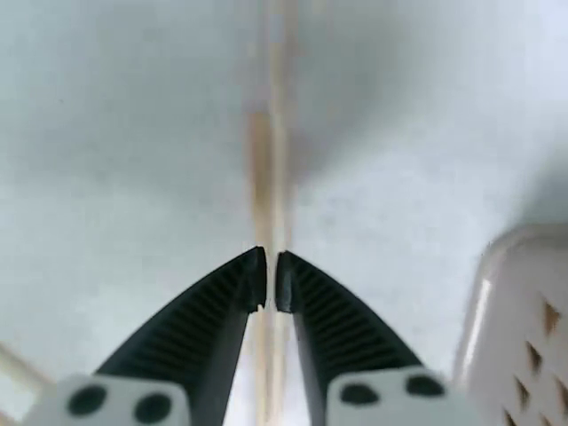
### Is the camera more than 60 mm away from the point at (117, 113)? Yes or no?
yes

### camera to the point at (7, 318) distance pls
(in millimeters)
about 158 mm

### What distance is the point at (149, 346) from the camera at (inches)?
about 3.5 in

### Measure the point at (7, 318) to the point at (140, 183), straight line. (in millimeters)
about 81 mm

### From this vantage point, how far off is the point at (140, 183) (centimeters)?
about 13.9 cm

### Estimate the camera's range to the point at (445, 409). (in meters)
about 0.072 m

